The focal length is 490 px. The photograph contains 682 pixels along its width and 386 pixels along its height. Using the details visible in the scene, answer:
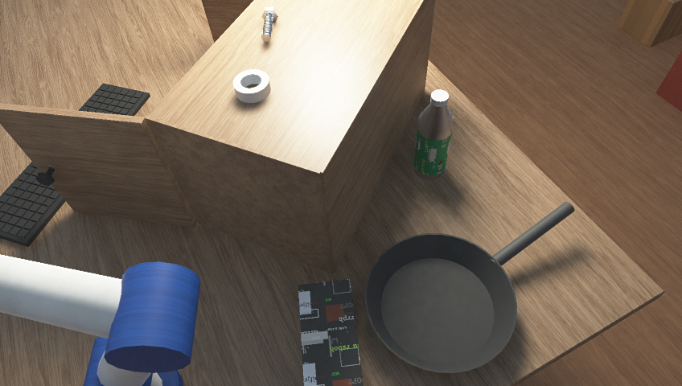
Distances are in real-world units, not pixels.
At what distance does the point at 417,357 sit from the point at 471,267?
186 millimetres

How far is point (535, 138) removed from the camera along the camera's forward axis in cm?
223.3

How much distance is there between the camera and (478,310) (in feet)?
2.665

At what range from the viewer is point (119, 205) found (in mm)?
923

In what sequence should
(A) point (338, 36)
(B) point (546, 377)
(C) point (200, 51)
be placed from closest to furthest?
(A) point (338, 36), (C) point (200, 51), (B) point (546, 377)

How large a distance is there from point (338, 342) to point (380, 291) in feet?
0.402

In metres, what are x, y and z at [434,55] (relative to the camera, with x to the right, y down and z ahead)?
(0.498, -0.729, 2.616)

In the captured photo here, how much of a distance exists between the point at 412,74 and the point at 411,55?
6.7cm

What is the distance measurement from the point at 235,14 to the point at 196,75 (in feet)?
1.478

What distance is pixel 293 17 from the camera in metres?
0.857

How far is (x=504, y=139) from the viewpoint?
104.0 centimetres

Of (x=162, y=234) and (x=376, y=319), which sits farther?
(x=162, y=234)

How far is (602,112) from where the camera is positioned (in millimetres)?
2312

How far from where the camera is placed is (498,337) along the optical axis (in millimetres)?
764

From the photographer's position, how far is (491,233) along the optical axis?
35.60 inches

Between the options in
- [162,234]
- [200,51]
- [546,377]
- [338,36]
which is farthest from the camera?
[546,377]

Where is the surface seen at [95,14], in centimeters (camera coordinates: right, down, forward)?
(-69.7, -50.5, 139.5)

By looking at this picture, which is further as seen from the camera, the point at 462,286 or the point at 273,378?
the point at 462,286

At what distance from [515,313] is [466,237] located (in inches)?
6.99

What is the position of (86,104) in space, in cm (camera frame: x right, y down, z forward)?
(-59.2, -20.7, 114.4)

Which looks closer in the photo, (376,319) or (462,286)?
(376,319)

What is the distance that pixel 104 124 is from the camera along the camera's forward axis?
733mm

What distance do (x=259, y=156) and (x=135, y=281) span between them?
0.239 meters
